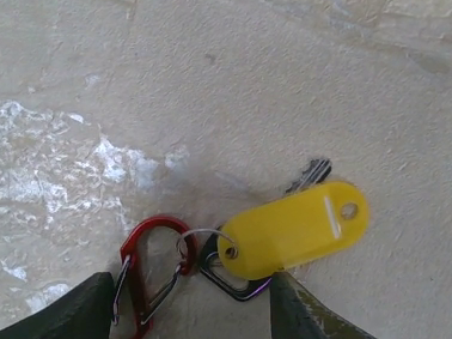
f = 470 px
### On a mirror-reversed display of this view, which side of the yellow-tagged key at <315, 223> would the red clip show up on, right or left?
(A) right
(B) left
A

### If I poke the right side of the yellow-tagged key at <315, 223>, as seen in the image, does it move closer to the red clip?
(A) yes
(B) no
A

